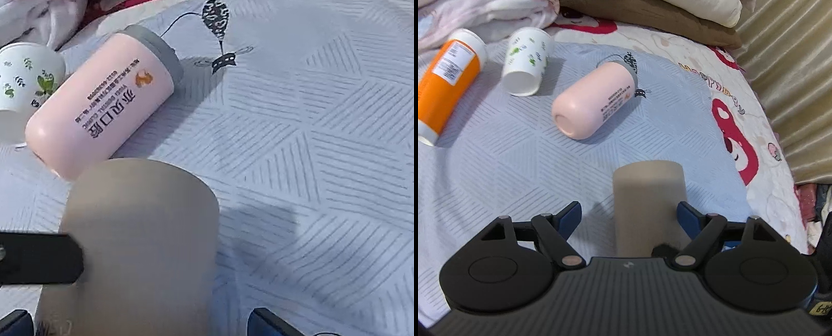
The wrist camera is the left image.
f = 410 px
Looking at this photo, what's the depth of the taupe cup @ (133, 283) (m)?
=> around 0.125 m
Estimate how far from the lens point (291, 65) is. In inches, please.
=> around 11.8 in
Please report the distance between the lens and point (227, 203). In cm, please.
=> around 24.2 cm
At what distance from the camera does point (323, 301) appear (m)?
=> around 0.187 m
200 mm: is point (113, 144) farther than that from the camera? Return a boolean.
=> true
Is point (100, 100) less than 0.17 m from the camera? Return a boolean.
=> false
